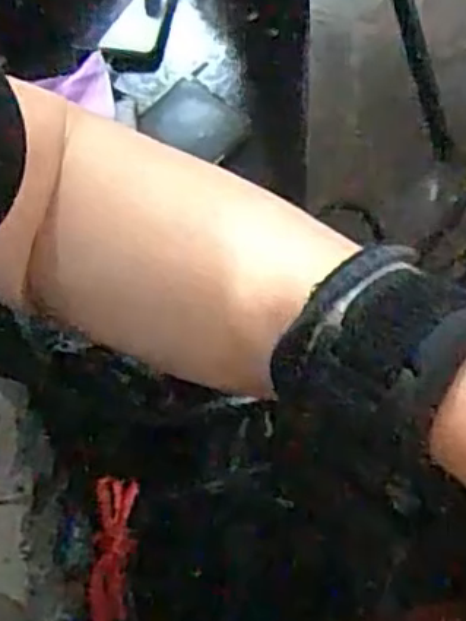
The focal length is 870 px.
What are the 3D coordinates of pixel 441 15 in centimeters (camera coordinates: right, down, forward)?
(34.2, -48.3, 137.4)

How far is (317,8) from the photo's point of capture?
1.349m

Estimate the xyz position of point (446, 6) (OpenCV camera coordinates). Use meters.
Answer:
(0.347, -0.494, 1.363)

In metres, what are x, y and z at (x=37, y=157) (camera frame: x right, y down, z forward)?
(-0.074, -0.058, 0.321)

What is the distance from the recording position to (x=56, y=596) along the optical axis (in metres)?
0.339

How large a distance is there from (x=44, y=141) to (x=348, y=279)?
0.130 meters

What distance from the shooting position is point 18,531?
323 mm

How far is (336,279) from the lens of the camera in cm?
26.3

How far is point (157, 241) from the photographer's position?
0.300 m

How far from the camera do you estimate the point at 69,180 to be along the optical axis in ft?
1.072

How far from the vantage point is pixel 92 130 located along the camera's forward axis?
334 mm

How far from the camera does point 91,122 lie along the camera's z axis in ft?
1.104

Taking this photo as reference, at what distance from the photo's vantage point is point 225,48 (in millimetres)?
736
